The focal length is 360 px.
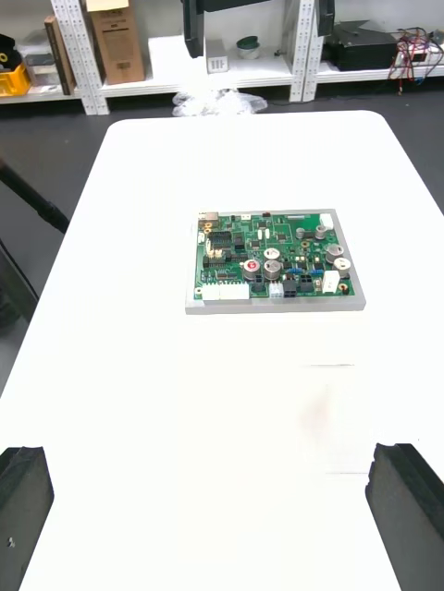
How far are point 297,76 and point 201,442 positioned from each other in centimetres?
247.0

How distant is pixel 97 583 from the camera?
1.164ft

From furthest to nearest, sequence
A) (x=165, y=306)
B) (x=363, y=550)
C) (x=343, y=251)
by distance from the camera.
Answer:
(x=165, y=306) → (x=343, y=251) → (x=363, y=550)

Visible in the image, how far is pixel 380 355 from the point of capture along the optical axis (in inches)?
19.88

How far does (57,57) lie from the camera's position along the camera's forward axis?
6.853 feet

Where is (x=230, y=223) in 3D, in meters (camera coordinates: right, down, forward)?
(0.016, -0.097, 0.501)

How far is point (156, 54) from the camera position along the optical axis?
2.286m

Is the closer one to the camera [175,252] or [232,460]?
[232,460]

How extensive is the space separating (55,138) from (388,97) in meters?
2.146

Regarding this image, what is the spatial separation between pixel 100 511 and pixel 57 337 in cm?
25.7

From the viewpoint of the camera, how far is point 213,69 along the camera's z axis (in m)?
2.382

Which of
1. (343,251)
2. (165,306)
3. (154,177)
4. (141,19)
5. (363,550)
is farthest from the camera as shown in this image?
(141,19)

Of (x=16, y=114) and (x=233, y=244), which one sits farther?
(x=16, y=114)

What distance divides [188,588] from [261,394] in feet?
0.713

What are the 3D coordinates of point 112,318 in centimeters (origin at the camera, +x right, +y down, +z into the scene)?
(-16.6, 3.8, 56.6)

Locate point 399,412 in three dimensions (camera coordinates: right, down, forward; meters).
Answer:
(0.226, 0.149, 0.452)

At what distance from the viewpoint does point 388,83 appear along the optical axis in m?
2.472

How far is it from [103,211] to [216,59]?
2142 mm

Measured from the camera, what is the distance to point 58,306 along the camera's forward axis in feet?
1.923

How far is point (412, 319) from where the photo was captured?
1.782 ft

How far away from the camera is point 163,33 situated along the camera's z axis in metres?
2.294

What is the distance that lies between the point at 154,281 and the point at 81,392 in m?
0.215

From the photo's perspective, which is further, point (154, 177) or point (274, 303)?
point (154, 177)
